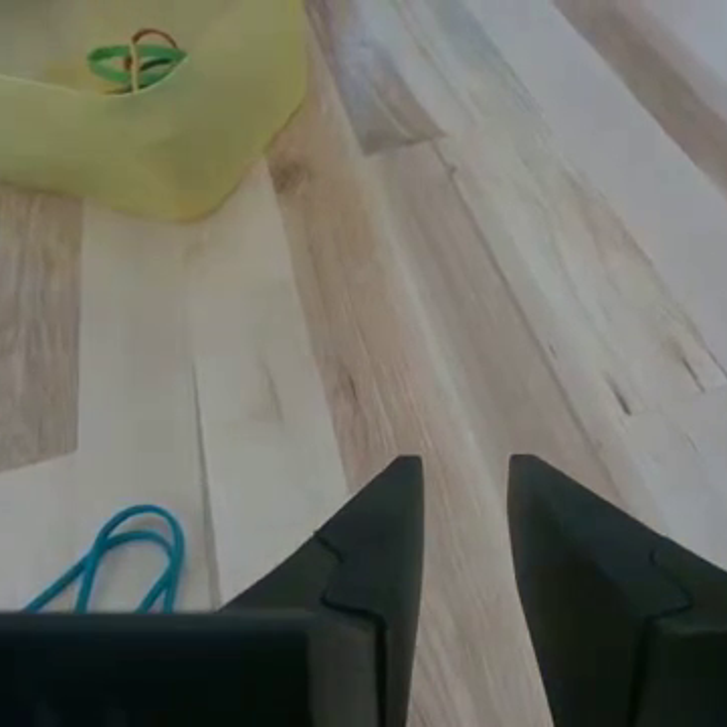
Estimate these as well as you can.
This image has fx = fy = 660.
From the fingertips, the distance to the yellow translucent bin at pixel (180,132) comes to 23 cm.
